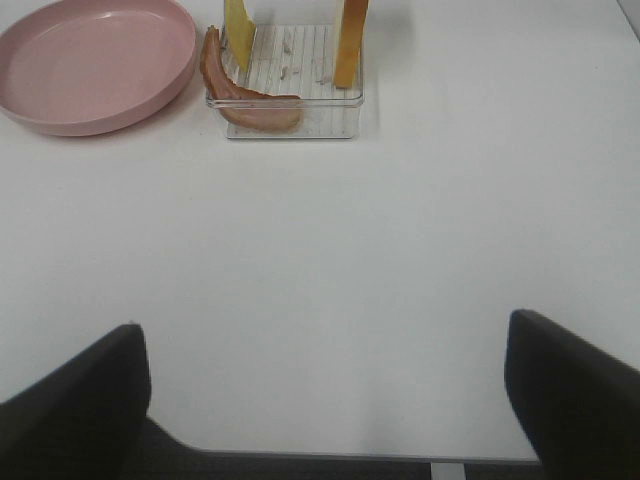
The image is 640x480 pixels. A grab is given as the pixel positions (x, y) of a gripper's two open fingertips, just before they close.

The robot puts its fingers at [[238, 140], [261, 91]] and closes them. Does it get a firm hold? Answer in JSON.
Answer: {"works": true}

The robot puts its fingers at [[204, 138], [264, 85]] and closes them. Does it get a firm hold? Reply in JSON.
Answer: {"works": true}

